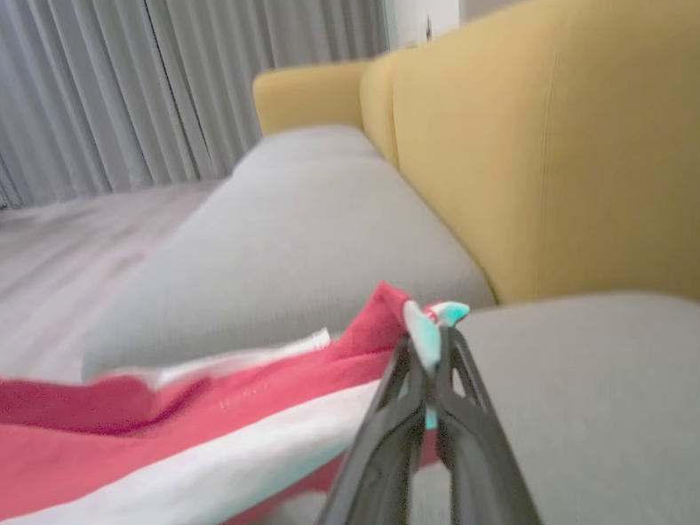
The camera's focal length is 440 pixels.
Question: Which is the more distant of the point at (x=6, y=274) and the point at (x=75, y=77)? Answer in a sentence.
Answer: The point at (x=75, y=77) lies farther out.

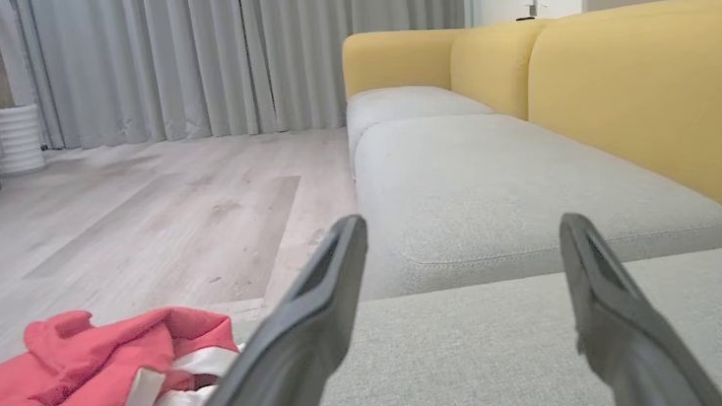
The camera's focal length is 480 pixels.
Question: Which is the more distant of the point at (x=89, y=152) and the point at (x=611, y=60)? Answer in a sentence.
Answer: The point at (x=89, y=152) lies farther out.

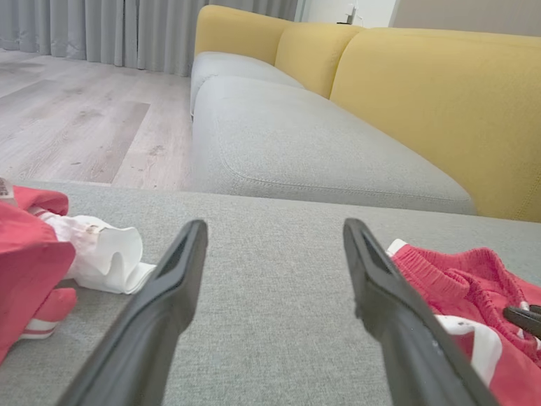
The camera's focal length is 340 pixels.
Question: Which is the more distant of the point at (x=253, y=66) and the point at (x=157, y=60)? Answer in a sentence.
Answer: The point at (x=157, y=60) lies farther out.

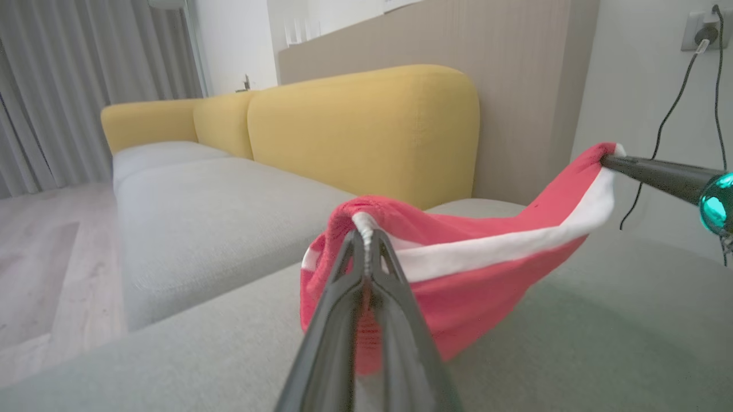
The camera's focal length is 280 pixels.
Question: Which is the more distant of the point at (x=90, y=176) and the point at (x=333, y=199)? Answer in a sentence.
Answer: The point at (x=90, y=176) lies farther out.

